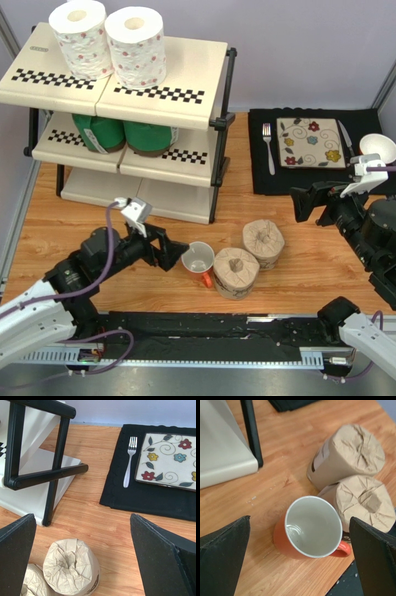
| lateral correction for the tan rolls located at (71, 567) | left |
| forward end effector travel left to the tan rolls located at (71, 567) | 1.0 inches |
